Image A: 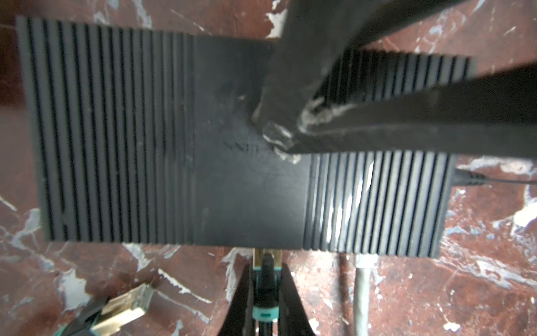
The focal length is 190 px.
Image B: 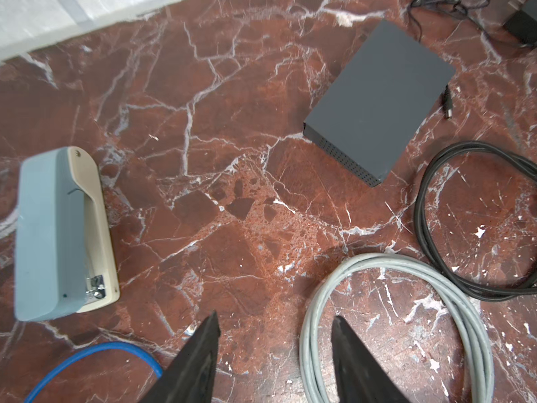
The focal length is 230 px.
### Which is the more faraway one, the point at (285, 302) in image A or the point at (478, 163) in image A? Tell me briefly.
Looks like the point at (478, 163) in image A.

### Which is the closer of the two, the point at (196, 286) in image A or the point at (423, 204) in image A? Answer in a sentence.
The point at (423, 204) in image A is nearer.

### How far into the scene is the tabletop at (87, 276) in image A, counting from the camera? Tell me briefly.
Around 3.8 in.

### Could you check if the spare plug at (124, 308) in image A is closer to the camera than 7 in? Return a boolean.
True

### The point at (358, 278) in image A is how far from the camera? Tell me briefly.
Depth: 3.7 in.

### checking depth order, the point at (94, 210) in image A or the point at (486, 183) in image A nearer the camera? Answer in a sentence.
That's the point at (94, 210) in image A.

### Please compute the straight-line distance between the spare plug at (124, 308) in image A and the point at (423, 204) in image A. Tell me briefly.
roughly 5.2 in

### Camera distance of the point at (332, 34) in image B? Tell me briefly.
11.4 in or so.

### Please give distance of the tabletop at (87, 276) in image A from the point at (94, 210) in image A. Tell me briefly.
Looks like 2.5 in.

